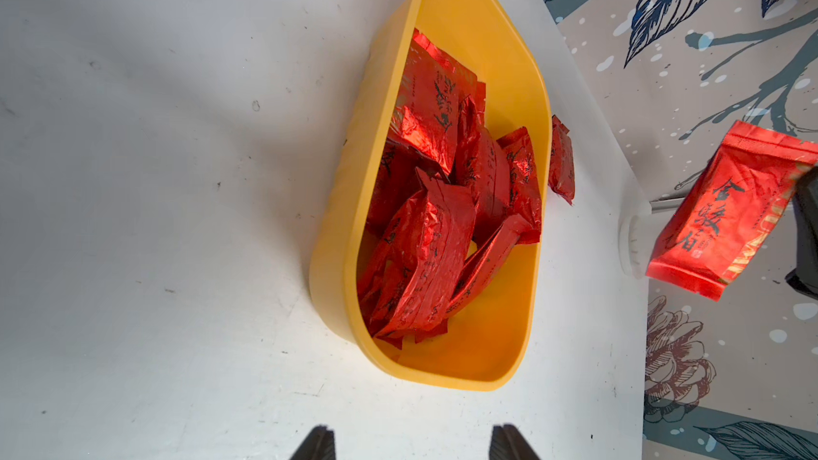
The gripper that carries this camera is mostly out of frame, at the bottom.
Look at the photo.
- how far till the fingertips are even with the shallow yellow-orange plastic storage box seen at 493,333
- Approx. 13.9cm.
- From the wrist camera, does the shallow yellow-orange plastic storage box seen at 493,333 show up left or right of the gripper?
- Right.
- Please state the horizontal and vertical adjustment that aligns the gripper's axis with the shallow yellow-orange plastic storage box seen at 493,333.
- 6.1cm right, then 8.0cm down.
